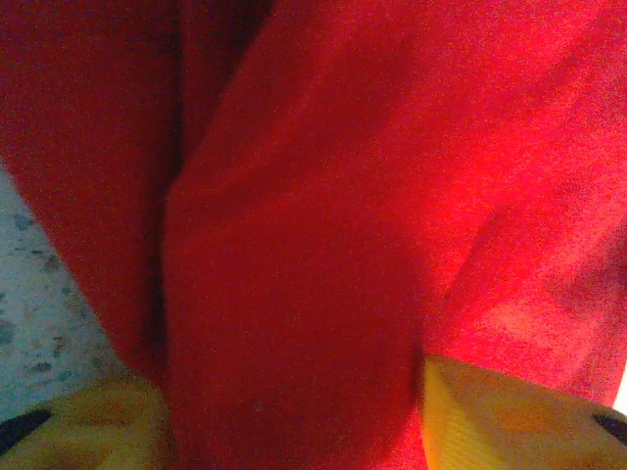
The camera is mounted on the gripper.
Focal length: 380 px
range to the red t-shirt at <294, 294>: 0.083 m
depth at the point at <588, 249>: 0.144 m
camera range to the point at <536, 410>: 0.067 m
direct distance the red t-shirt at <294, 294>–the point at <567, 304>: 0.121 m
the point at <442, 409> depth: 0.074 m
